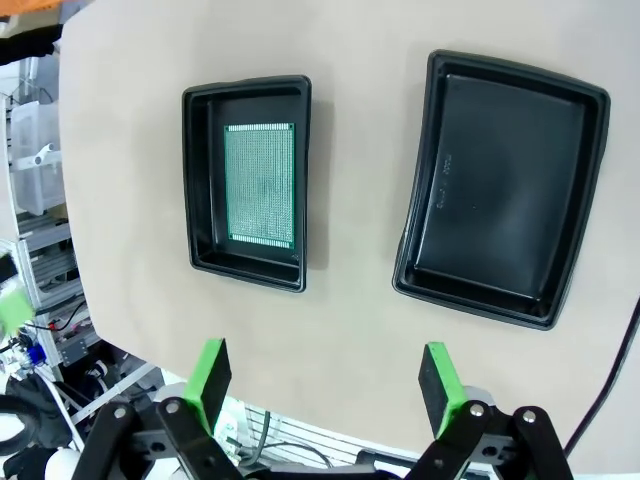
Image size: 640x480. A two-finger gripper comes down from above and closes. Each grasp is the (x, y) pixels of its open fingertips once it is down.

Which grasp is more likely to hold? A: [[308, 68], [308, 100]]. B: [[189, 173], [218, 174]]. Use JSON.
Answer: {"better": "B", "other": "finger_hits_object"}

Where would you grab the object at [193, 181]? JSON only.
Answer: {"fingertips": [[253, 74], [253, 104]]}

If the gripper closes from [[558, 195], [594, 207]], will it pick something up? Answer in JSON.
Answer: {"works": true}

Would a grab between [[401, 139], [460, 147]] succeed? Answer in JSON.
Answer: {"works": true}

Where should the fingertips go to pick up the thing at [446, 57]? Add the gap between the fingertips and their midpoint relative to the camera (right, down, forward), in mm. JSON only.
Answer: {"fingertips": [[556, 205], [591, 216]], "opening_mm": 32, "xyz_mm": [197, -30, 226]}

